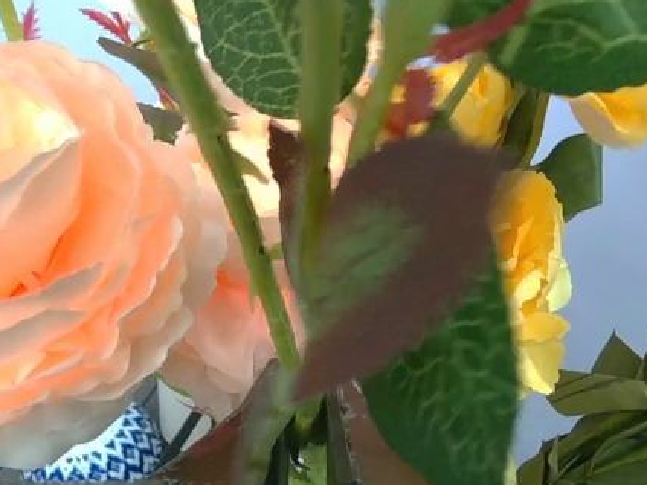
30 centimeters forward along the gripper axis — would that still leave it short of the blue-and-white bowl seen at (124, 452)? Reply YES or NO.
NO.
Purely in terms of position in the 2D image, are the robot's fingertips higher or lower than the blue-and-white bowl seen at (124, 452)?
In the 2D image, the robot's fingertips appear higher than the blue-and-white bowl seen at (124, 452).
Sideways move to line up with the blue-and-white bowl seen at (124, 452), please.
It's 6.2 inches to the left.
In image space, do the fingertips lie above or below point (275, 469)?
In the image, the fingertips are above point (275, 469).
